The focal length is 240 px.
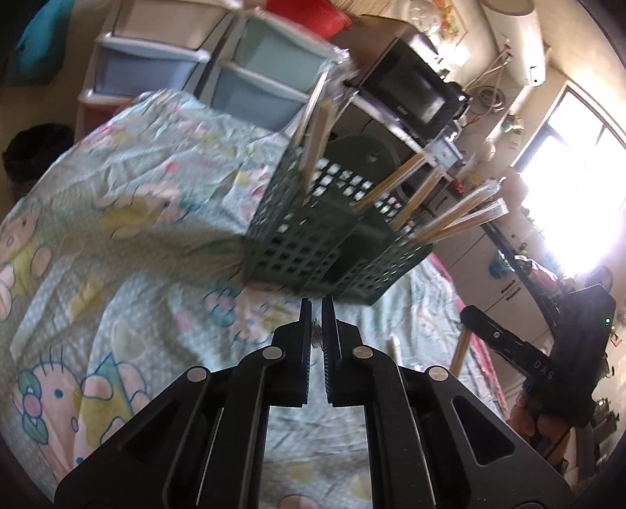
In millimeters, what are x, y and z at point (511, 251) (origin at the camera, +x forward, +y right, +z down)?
(1307, 1447, 11)

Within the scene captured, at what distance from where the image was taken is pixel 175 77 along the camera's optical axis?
42.2cm

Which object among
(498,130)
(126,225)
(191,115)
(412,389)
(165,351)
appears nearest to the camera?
(412,389)

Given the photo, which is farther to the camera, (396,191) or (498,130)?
(498,130)

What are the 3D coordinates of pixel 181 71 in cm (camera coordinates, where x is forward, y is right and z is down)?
(41.4, -32.9, -44.8)

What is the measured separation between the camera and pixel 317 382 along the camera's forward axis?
18.2cm

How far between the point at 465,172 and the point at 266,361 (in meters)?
2.130

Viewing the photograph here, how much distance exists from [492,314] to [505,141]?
145.7cm

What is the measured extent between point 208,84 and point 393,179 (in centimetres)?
59.8

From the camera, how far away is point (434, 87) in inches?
25.87

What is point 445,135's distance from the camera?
111.9 cm

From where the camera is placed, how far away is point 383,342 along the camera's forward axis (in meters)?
0.260

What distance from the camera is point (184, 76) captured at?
44.2 cm

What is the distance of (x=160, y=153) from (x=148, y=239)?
16.5 centimetres

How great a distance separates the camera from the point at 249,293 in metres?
0.211

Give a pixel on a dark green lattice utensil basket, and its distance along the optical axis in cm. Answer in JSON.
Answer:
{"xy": [313, 243], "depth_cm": 20.3}

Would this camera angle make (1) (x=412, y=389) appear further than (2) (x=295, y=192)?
No

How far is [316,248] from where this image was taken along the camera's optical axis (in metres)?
0.210
